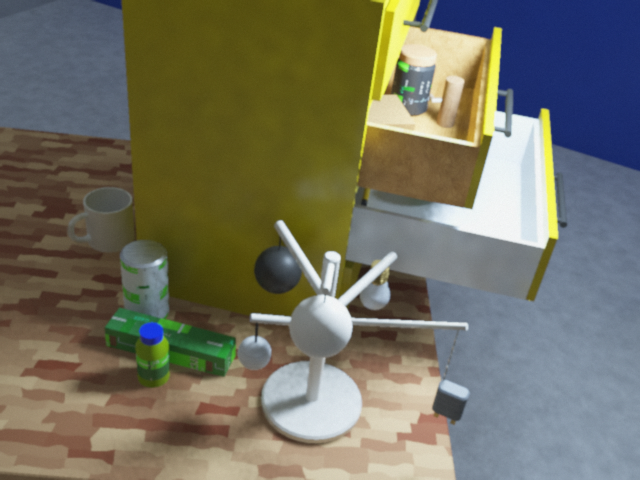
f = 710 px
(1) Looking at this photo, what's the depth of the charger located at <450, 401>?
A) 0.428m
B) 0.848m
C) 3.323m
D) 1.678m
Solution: B
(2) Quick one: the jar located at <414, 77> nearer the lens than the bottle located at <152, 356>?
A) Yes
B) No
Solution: B
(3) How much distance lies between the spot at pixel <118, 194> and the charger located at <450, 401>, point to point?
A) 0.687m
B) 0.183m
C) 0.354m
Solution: A
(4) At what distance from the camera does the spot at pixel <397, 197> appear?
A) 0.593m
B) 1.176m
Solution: B
